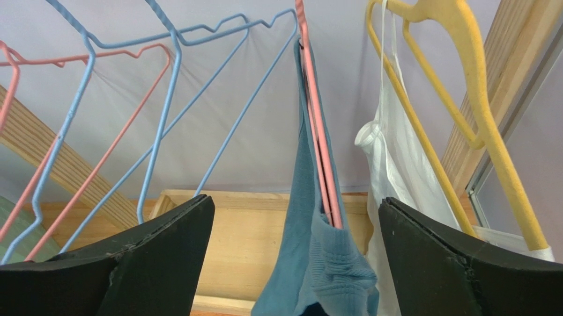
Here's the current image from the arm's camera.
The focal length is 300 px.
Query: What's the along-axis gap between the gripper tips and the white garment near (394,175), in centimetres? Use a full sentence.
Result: Only counting the approach direction, the white garment near (394,175) is forward of the fingertip plane by 13.9 cm.
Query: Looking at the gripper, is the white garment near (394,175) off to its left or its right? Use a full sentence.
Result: Measured against the claw, the white garment near (394,175) lies right.
